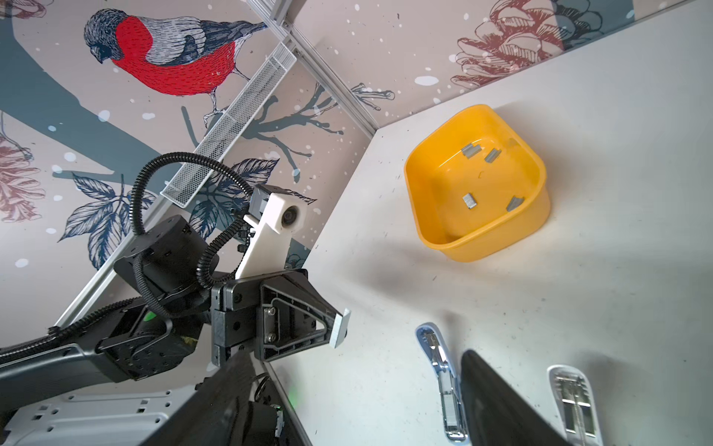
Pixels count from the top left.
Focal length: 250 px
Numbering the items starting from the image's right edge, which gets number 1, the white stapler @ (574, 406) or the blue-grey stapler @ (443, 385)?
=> the white stapler
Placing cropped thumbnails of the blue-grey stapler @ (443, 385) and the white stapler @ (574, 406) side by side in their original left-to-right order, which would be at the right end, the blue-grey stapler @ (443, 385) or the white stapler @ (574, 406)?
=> the white stapler
